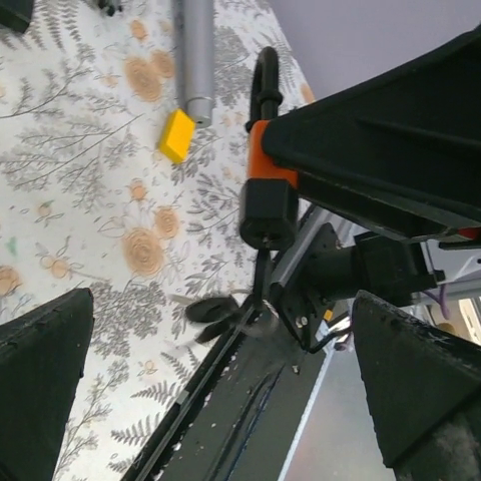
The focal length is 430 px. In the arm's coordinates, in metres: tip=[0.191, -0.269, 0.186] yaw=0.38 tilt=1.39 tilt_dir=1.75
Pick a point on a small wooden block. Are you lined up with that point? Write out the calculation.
Small wooden block: at (176, 137)
Spot straight below the gripper: (3, 357)
Gap right in the picture ≈ 0.108 m
Gap up in the picture ≈ 0.217 m
Picture right, in the arm's axes = (cos(yaw), sin(yaw)) = (cos(0.38), sin(0.38)) = (0.929, 0.371)
Picture up, in the arm's axes = (-sin(yaw), cos(yaw)) = (-0.371, 0.929)
Move = gap right · picture right + gap up · picture up = 0.108 · (0.929, 0.371) + 0.217 · (-0.371, 0.929) = (0.020, 0.242) m
Target = tip + move = (0.191, -0.269) + (0.020, 0.242) = (0.211, -0.027) m
Length of the move = √(0.020² + 0.242²) = 0.243 m
Lined up (within 0.02 m)? 0.243 ≥ 0.02, so no
